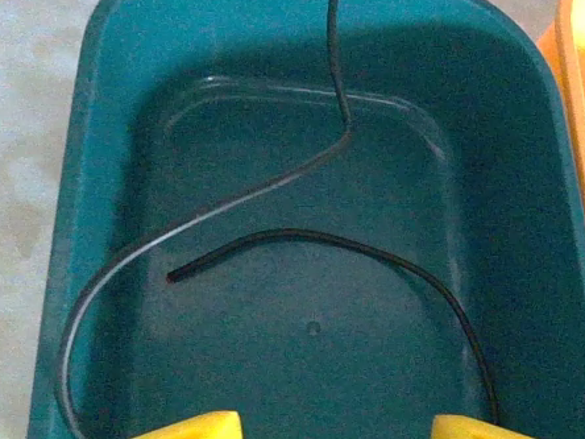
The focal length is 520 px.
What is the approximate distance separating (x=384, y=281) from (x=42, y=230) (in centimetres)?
13.7

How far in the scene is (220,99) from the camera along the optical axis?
0.754 ft

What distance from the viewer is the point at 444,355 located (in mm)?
210

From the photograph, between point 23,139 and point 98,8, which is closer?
point 98,8

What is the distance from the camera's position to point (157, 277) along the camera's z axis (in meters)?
0.202

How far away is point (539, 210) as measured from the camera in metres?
0.186

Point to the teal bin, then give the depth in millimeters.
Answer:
[78,168], 147 millimeters

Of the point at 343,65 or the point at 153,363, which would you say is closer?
the point at 153,363

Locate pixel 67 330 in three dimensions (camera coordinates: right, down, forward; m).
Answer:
(-0.056, 0.028, 0.131)

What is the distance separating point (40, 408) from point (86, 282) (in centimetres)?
3.6

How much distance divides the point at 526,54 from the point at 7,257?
20.8 centimetres

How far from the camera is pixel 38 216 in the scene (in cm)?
20.7

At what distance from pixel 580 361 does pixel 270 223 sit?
0.126 m

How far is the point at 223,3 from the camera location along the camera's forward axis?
0.640ft

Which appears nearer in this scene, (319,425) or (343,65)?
(319,425)

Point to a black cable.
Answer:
(312, 236)

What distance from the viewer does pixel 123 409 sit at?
0.179 meters

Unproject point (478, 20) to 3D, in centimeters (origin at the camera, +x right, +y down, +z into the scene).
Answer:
(7.1, -7.6, 19.7)

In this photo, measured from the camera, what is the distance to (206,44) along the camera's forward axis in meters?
0.210
